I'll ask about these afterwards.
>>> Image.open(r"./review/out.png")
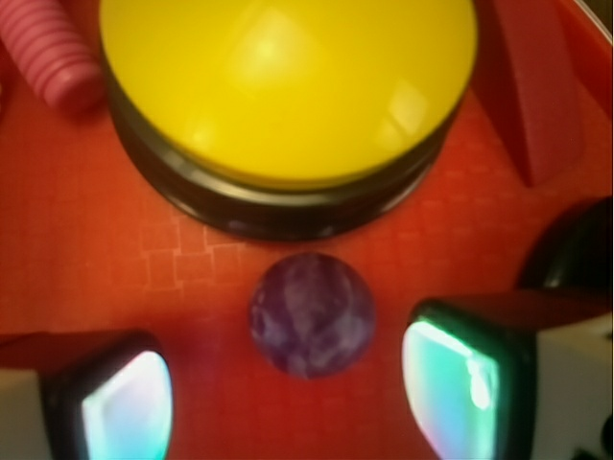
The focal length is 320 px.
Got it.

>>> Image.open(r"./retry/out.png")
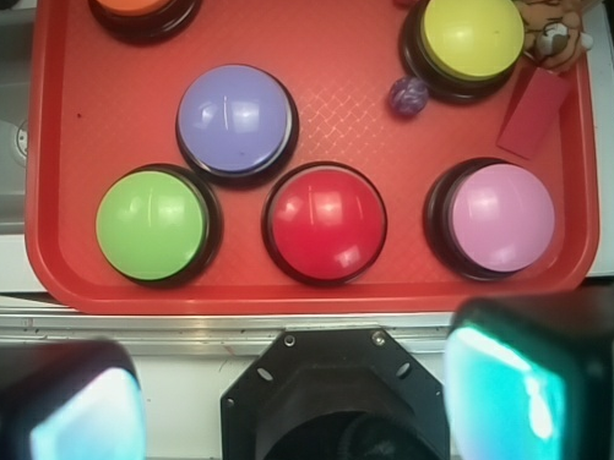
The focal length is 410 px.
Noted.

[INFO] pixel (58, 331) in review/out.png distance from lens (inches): 3.0
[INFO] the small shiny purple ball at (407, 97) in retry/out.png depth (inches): 10.6
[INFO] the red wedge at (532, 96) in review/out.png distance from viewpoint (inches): 3.2
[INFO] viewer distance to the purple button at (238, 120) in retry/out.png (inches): 10.1
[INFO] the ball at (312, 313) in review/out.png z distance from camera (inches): 2.3
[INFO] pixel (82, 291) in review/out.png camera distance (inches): 3.1
